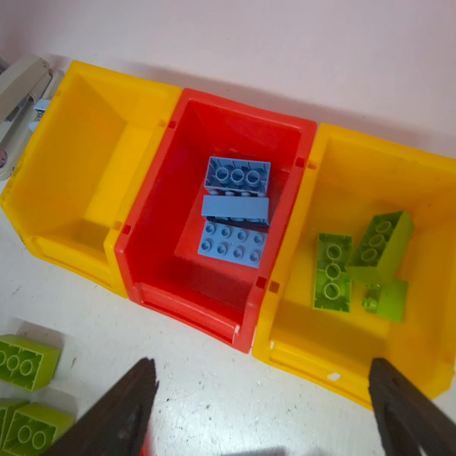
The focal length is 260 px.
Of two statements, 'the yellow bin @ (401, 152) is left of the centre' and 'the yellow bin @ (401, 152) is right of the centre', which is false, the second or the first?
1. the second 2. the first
2. the first
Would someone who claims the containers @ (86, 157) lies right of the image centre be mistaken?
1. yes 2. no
1. yes
